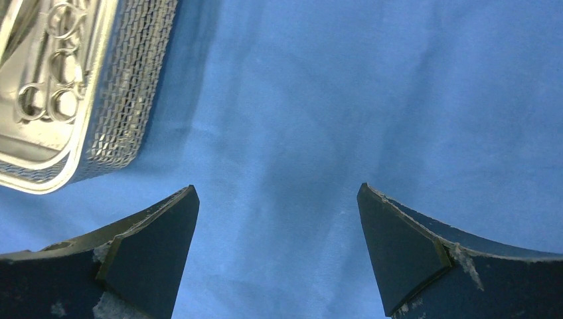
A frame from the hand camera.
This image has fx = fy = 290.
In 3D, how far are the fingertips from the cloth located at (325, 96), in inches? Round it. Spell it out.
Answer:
four inches
